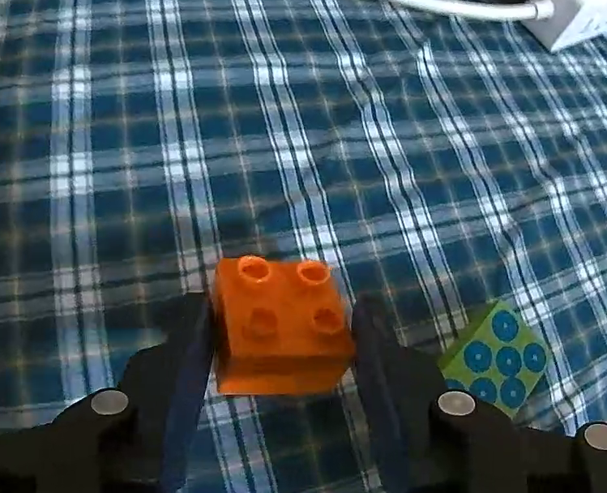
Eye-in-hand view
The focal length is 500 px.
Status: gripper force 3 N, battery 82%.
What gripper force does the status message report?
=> The reported gripper force is 3 N.
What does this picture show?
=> An orange toy brick sits between the dark fingers of a gripper above a plaid cloth, with a green block with blue circles nearby.
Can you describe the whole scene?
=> A dark gripper has its fingers on either side of an orange toy brick, over a blue and white plaid cloth. A green block with blue circles on it lies to the right. Part of a white object and what looks like a white cable can be seen at the top right.
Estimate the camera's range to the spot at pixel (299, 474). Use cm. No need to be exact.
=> 13
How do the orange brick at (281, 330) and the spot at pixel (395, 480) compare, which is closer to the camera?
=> spot at pixel (395, 480)
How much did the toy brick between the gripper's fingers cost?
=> The photo can't show its price.
